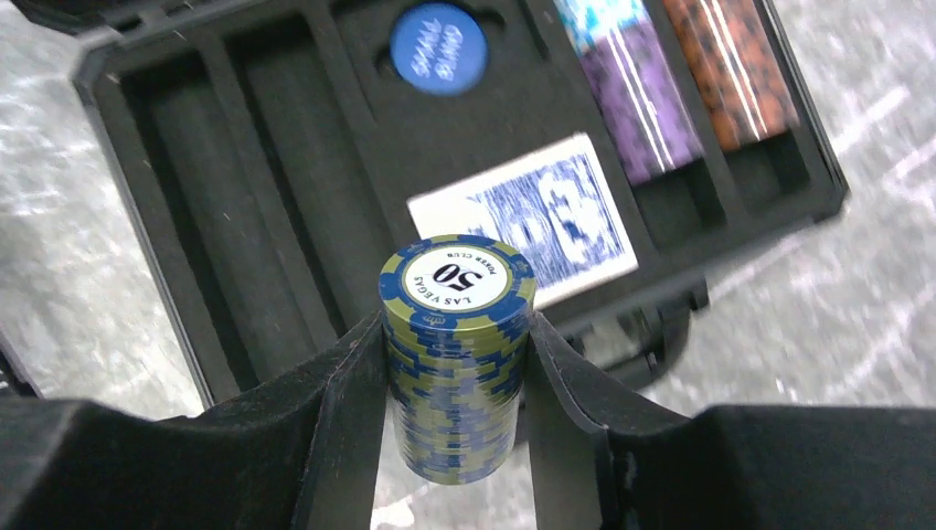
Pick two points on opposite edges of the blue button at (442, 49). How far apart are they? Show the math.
True size ≈ 5.0 cm
Edges: (390, 49), (487, 49)
Size in the image = 487 - 390 = 97 px
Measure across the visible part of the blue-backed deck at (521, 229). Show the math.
True size ≈ 6.8 cm
Edges: (497, 168), (551, 304)
Size in the image = sqrt((551 - 497)^2 + (304 - 168)^2) = 146 px
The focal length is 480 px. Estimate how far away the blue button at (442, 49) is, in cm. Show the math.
Distance from the camera = focal length * true size / size in the image = 480 * 5.0 / 97 = 24.7 cm
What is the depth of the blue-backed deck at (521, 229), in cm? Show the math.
Distance from the camera = focal length * true size / size in the image = 480 * 6.8 / 146 = 22.4 cm
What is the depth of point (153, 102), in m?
0.240
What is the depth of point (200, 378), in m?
0.217
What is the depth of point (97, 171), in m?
0.267
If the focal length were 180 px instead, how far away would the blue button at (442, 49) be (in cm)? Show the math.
Distance from the camera = focal length * true size / size in the image = 180 * 5.0 / 97 = 9.3 cm
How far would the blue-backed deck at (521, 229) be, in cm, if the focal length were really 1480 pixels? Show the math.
Distance from the camera = focal length * true size / size in the image = 1480 * 6.8 / 146 = 68.9 cm
